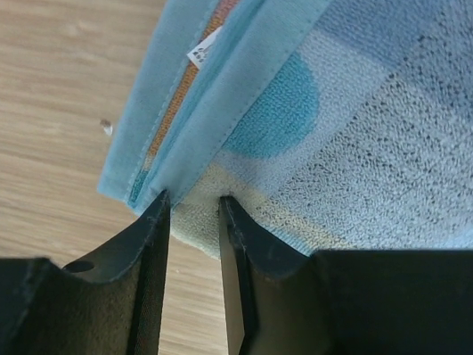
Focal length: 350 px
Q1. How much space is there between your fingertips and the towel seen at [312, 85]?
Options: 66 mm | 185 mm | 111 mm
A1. 66 mm

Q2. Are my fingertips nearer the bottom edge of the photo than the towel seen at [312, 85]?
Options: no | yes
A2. yes

